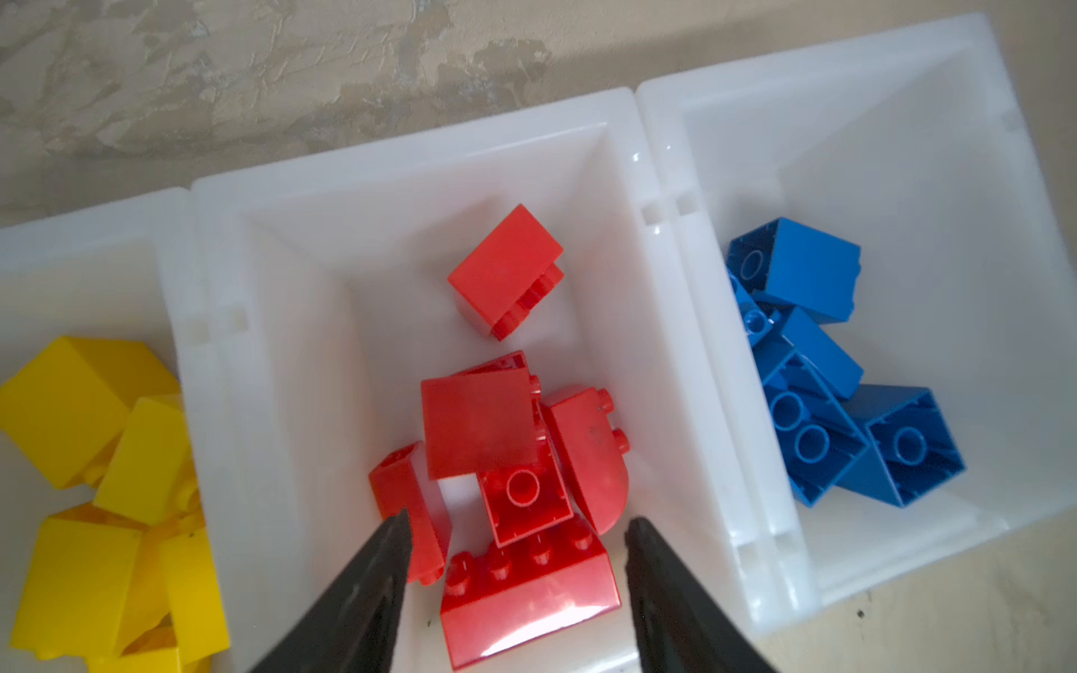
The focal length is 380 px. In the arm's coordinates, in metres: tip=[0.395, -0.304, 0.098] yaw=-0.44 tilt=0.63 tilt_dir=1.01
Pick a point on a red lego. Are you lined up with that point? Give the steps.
Red lego: at (521, 592)
Spot straight below the gripper: (514, 491)
Error right in the picture ~ 0.002 m
Error up in the picture ~ -0.031 m
Picture right, in the arm's axes = (cos(yaw), sin(yaw)) = (cos(-0.44), sin(-0.44)) = (0.905, -0.426)
Picture up, in the arm's axes = (-sin(yaw), cos(yaw)) = (0.426, 0.905)
Move = error right * picture right + error up * picture up = 0.002 * (0.905, -0.426) + (-0.031) * (0.426, 0.905) = (-0.011, -0.029) m
Target = tip + move = (0.395, -0.304) + (-0.011, -0.029) = (0.384, -0.333) m
Distance to move = sqrt((-0.011)**2 + (-0.029)**2) = 0.031 m
Lined up (within 0.02 m)? 0.031 >= 0.02, so no
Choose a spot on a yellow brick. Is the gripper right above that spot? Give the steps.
Yellow brick: at (147, 487)
Spot straight below the gripper: (514, 491)
Error right in the picture ~ -0.115 m
Error up in the picture ~ 0.008 m
Picture right, in the arm's axes = (cos(yaw), sin(yaw)) = (cos(-0.44), sin(-0.44)) = (0.905, -0.426)
Picture up, in the arm's axes = (-sin(yaw), cos(yaw)) = (0.426, 0.905)
Move = error right * picture right + error up * picture up = -0.115 * (0.905, -0.426) + 0.008 * (0.426, 0.905) = (-0.101, 0.056) m
Target = tip + move = (0.395, -0.304) + (-0.101, 0.056) = (0.294, -0.248) m
Distance to move = sqrt((-0.101)**2 + 0.056**2) = 0.115 m
Lined up (within 0.02 m)? 0.115 >= 0.02, so no
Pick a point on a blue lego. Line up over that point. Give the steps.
Blue lego: at (794, 264)
Spot straight below the gripper: (514, 491)
Error right in the picture ~ 0.115 m
Error up in the picture ~ 0.083 m
Picture right, in the arm's axes = (cos(yaw), sin(yaw)) = (cos(-0.44), sin(-0.44)) = (0.905, -0.426)
Picture up, in the arm's axes = (-sin(yaw), cos(yaw)) = (0.426, 0.905)
Move = error right * picture right + error up * picture up = 0.115 * (0.905, -0.426) + 0.083 * (0.426, 0.905) = (0.139, 0.026) m
Target = tip + move = (0.395, -0.304) + (0.139, 0.026) = (0.534, -0.278) m
Distance to move = sqrt(0.139**2 + 0.026**2) = 0.141 m
Lined up before the move (within 0.02 m)? 0.141 >= 0.02, so no
